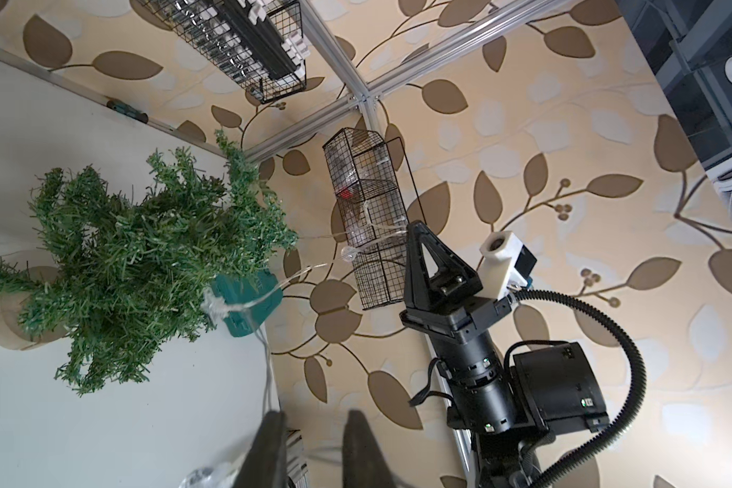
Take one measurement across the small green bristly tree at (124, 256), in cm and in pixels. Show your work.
True span ≈ 22.7 cm
Edges: (22, 328), (255, 166)
Apparent span = √((255 - 22)² + (328 - 166)²) = 284 px
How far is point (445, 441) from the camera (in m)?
0.76
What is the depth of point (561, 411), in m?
0.31
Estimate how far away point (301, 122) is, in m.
0.97
